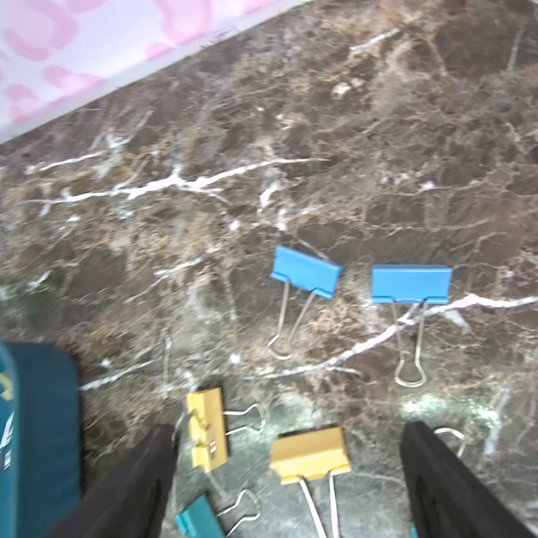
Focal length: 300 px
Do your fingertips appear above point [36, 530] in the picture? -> Yes
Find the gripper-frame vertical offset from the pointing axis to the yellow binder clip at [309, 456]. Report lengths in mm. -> Down: 107 millimetres
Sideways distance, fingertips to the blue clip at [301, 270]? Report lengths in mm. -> Right: 12 millimetres
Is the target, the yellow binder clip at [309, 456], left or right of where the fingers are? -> Right
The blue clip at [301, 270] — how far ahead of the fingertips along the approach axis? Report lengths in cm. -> 14.7 centimetres
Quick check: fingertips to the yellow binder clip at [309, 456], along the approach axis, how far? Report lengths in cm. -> 6.6 centimetres
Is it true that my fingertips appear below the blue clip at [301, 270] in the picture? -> Yes
